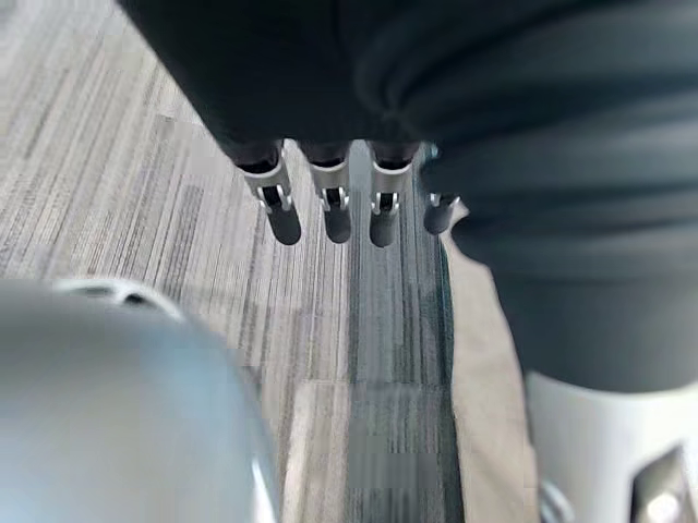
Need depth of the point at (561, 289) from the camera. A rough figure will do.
about 6 centimetres
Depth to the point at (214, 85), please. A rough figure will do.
about 8 centimetres
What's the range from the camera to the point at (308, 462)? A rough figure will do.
about 47 centimetres
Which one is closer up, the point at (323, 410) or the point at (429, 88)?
the point at (429, 88)
